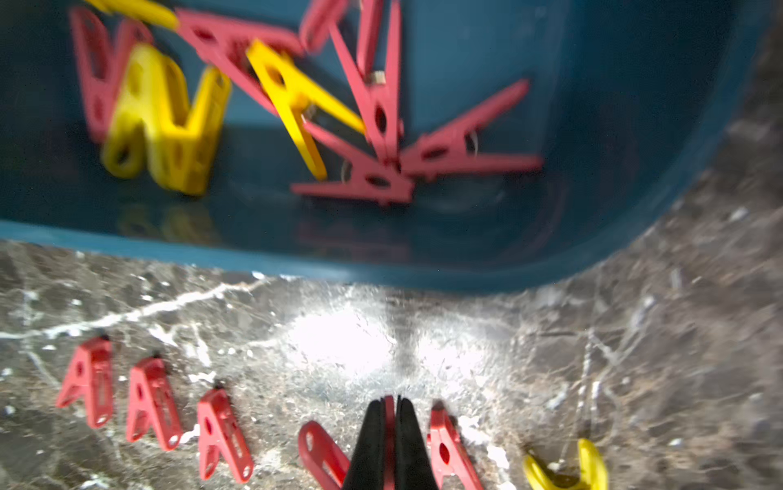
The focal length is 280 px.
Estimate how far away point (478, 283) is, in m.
0.07
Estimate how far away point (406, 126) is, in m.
0.12
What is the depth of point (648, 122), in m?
0.07
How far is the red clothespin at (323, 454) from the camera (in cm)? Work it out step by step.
Actual size ≈ 1.2 cm
Edges: (307, 469), (336, 445)
Apparent size = sqrt((336 - 307)^2 + (469 - 445)^2) = 38 px
Distance from the camera = focal length * actual size / apparent size = 280 * 1.2 / 38 = 8.8 cm
